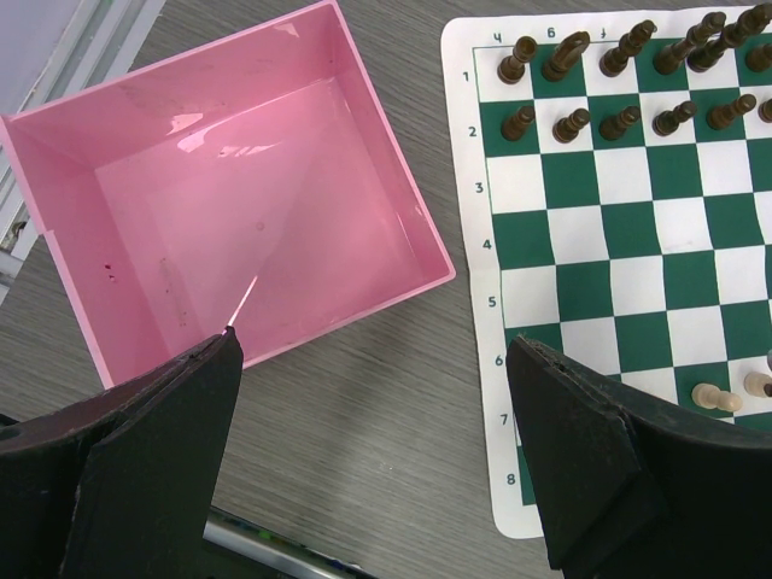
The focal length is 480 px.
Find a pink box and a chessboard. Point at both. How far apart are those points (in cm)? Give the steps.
Pink box: pixel (239, 159), depth ≈ 28.9 cm
Chessboard: pixel (620, 250), depth ≈ 30.7 cm
Difference across the image ≈ 24.8 cm
Depth difference = 30.7 − 28.9 = 1.8 cm
Straight-line distance = √(difference across the image² + depth difference²) = √(24.8² + 1.8²) = 24.9 cm
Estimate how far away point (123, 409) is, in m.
0.084
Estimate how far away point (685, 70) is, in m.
0.319
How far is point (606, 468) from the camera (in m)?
0.090
